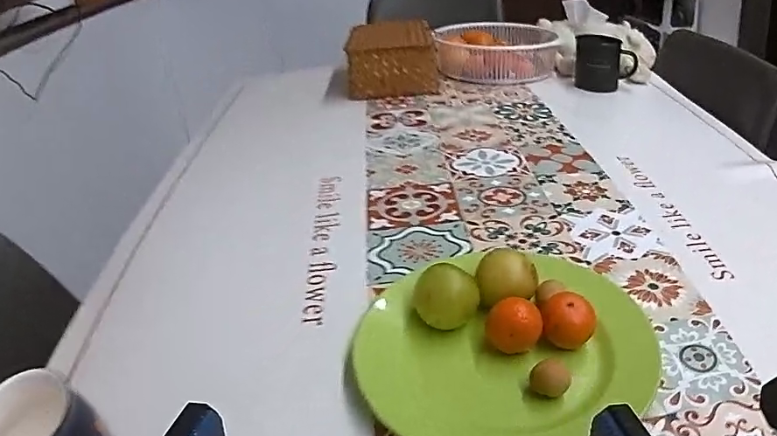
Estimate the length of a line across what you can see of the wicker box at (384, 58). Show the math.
True span ≈ 14.5 cm
Opposite edges: (348, 62), (435, 54)
Span in pixels = √((435 − 348)² + (62 − 54)²) = 87 px
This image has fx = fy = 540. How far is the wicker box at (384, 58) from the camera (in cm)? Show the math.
Distance = focal length × true span / span in pixels = 540 × 14.5 / 87 = 90.0 cm
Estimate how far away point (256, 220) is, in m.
0.572
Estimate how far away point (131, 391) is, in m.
0.372
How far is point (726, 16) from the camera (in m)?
1.607
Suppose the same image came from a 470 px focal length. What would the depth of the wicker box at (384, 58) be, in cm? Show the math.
Distance = focal length × true span / span in pixels = 470 × 14.5 / 87 = 78.3 cm
